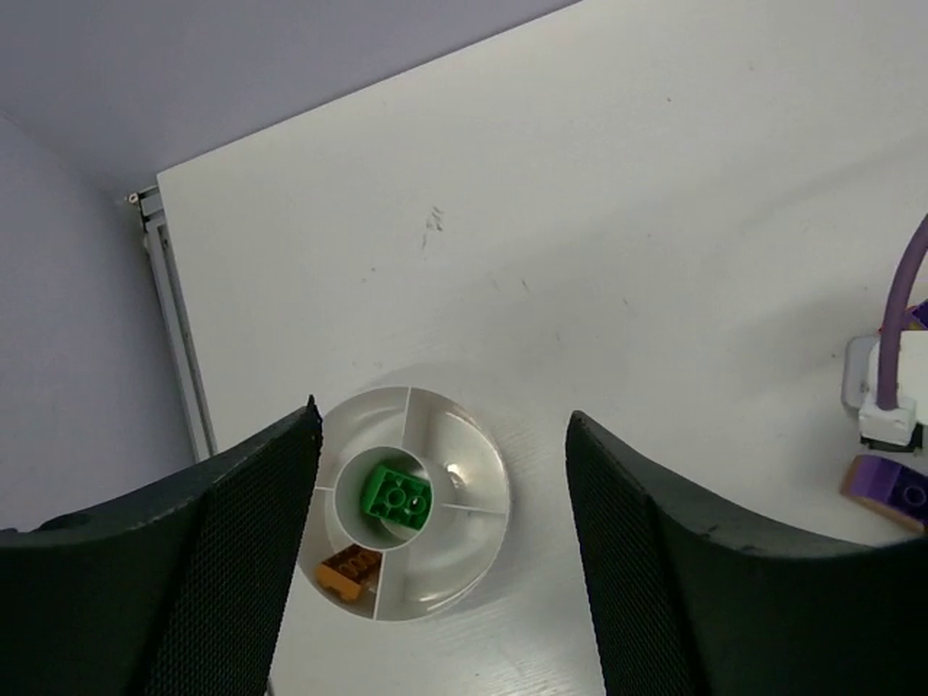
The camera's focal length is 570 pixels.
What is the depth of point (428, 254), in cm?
51.1
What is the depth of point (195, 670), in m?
0.084
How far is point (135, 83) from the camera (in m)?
0.483
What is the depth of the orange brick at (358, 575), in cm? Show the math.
Actual span ≈ 3.6 cm
Edge pixels: (329, 558), (374, 585)
Span in pixels = √((374 - 329)² + (585 - 558)²) = 52 px
Distance from the camera = focal length × actual span / span in pixels = 570 × 3.6 / 52 = 39.5 cm
